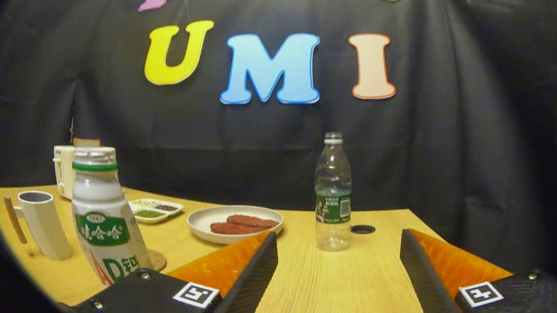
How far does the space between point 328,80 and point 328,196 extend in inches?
23.87

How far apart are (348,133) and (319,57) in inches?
13.69

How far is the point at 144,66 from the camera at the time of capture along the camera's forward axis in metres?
0.96

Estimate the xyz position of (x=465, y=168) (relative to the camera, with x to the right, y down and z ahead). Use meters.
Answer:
(0.589, 0.058, 0.644)

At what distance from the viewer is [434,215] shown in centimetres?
74.5

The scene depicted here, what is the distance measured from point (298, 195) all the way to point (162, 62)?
847 millimetres

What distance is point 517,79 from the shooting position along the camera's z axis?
39.7 centimetres

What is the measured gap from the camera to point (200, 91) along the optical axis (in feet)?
3.02

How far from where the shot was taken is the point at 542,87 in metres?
0.31

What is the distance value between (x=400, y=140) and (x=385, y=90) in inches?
8.65

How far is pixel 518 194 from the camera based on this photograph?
17.02 inches

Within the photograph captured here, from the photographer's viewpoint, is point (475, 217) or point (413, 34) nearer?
point (475, 217)

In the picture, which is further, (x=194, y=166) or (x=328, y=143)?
(x=194, y=166)

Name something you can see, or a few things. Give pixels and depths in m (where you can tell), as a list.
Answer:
- small divided dish (154, 209): 0.587 m
- clear plastic bottle (333, 195)
- green band (103, 218)
- round coaster (156, 261): 0.338 m
- small dark disc (363, 228): 0.512 m
- handle (14, 221)

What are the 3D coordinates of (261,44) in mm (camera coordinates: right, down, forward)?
(-87, -481, 880)

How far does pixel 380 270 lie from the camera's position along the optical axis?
0.31m

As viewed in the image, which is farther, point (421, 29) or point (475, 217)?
point (421, 29)

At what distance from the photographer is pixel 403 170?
84.3 centimetres
